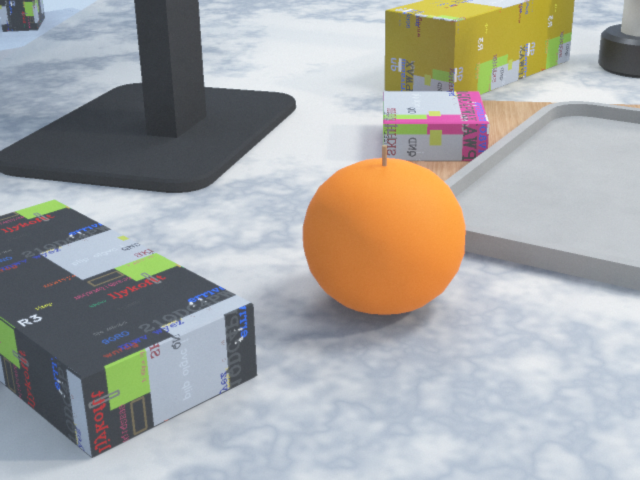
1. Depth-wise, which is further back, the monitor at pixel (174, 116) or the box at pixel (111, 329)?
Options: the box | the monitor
the monitor
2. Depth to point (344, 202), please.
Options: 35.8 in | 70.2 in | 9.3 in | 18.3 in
18.3 in
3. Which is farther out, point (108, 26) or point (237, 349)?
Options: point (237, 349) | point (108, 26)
point (108, 26)
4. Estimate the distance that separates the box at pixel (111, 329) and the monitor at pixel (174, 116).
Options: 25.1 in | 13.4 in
13.4 in
